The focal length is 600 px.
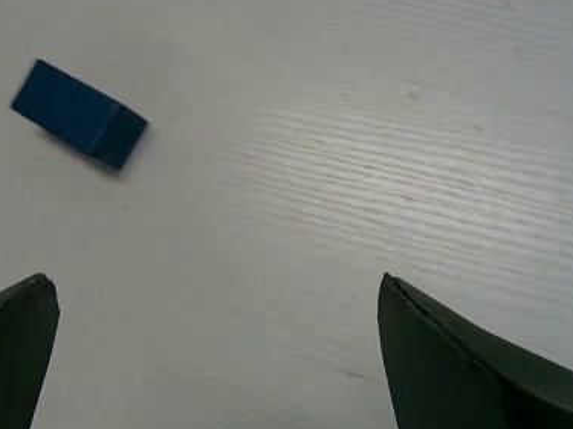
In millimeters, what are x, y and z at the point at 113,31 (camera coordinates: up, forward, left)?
(100, 322, 95)

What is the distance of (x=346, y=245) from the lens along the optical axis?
272 mm

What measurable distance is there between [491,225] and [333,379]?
0.09 metres

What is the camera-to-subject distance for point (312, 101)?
288mm

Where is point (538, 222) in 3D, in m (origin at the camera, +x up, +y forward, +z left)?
(-0.003, 0.255, -0.104)

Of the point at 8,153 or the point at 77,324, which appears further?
the point at 8,153

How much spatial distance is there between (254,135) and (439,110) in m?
0.09

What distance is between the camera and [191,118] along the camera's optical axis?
0.990 feet

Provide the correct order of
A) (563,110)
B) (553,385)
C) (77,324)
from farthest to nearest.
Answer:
(77,324) > (563,110) > (553,385)

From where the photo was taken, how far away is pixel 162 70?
1.017ft

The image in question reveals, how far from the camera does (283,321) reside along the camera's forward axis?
0.27 m

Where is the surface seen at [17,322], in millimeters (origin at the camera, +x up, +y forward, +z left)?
(-23, 120, 56)

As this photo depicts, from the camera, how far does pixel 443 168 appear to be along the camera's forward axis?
0.878 feet

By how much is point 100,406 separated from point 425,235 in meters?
0.18

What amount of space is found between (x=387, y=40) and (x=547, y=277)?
4.99 inches

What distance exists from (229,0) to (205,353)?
178 millimetres

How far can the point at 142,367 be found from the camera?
28.5 centimetres

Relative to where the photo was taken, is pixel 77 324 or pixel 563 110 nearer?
pixel 563 110

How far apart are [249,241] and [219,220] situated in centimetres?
1.9

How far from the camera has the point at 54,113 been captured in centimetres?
28.7

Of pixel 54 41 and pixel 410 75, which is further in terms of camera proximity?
pixel 54 41

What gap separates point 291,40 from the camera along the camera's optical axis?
296 mm

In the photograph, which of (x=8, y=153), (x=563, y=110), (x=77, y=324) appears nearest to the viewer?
(x=563, y=110)
